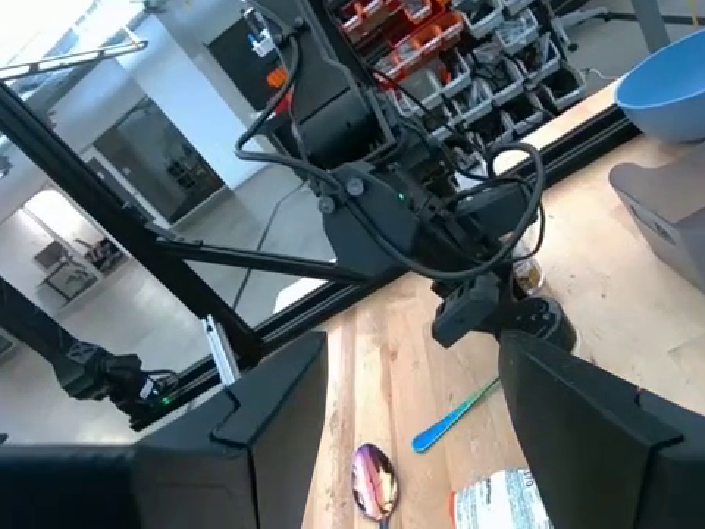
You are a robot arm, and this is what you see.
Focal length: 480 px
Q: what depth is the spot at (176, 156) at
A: Roughly 504.1 centimetres.
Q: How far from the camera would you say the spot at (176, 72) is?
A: The depth is 482.0 centimetres.
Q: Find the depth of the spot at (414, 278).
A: 63.9 centimetres.
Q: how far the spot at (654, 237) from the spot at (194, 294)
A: ~56.6 centimetres
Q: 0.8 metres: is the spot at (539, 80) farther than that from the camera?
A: Yes
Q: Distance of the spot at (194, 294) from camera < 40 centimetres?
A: No
